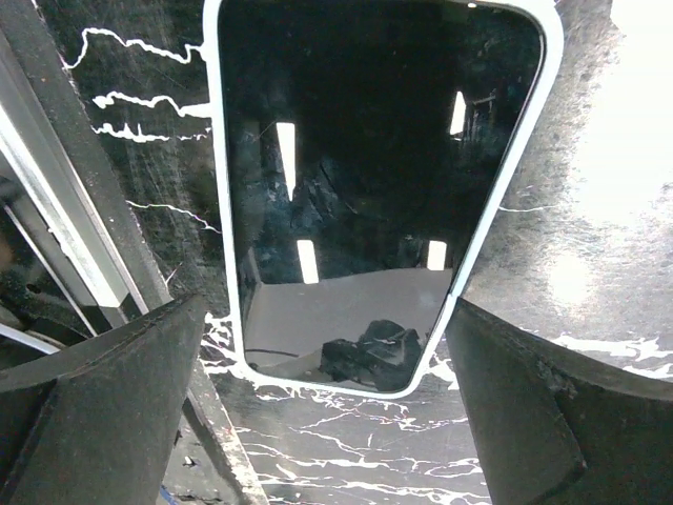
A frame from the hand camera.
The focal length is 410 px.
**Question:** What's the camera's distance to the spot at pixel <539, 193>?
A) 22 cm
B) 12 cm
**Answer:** B

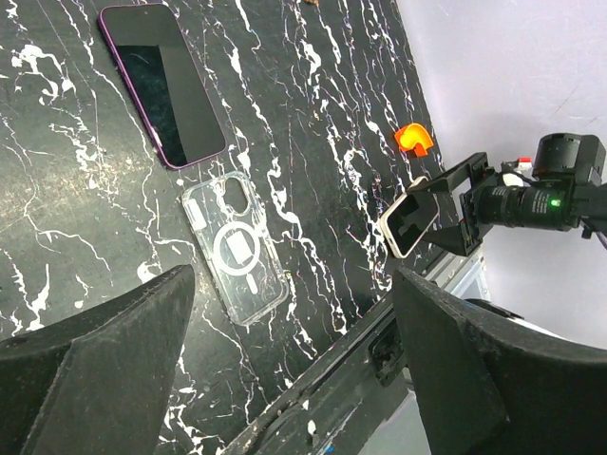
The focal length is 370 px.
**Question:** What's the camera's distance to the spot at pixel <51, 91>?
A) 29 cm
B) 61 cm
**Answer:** A

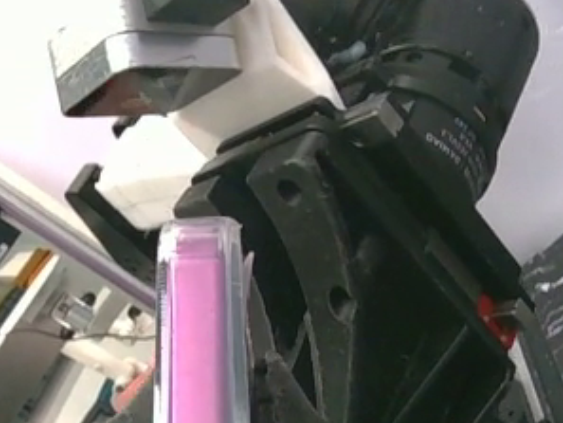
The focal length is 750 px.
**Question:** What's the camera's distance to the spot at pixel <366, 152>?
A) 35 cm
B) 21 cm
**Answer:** B

